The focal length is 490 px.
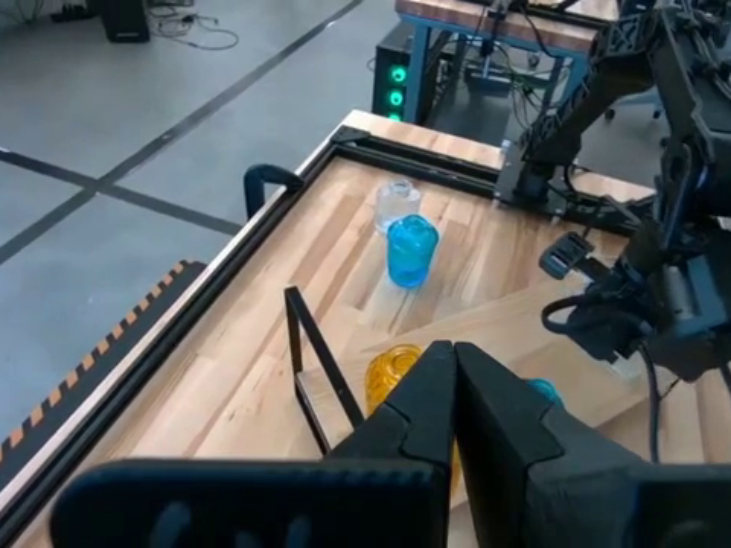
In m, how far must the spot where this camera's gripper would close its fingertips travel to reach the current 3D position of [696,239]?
0.306

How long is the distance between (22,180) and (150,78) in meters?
1.067

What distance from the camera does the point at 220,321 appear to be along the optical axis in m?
0.646

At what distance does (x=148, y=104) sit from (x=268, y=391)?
2.657m

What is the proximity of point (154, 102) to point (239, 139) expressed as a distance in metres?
0.603

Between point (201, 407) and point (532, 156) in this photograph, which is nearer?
point (201, 407)

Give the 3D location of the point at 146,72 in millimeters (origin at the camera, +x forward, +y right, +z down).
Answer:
(3033, -1279, -1189)

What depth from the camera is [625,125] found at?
3047mm

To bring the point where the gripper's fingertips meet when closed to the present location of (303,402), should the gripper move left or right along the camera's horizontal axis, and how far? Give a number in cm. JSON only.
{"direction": "left", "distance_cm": 8.7}

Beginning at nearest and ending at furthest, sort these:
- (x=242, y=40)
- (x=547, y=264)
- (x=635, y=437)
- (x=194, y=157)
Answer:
(x=547, y=264) < (x=635, y=437) < (x=194, y=157) < (x=242, y=40)

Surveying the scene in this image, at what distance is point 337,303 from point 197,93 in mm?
2630

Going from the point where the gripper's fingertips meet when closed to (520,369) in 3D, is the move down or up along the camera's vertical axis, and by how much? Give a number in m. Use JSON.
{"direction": "down", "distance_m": 0.091}

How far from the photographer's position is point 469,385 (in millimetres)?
82

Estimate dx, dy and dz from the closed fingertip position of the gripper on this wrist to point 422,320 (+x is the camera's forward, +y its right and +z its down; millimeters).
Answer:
(556, 58, 43)

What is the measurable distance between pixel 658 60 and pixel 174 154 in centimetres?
238.1

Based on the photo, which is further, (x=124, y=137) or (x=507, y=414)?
(x=124, y=137)

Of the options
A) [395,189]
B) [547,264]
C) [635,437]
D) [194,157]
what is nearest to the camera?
[547,264]

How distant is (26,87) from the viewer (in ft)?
9.215

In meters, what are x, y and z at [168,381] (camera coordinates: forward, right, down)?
(0.582, -0.223, 0.122)

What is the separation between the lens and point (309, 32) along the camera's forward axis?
3.662m

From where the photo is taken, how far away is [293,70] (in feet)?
10.464

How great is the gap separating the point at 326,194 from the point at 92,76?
2748 millimetres

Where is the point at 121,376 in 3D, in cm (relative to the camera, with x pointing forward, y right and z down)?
(56.6, -26.7, 11.3)

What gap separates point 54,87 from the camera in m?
2.833

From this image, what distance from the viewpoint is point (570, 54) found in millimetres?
1584

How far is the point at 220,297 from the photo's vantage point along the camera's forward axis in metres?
0.676

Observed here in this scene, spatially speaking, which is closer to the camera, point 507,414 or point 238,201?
point 507,414
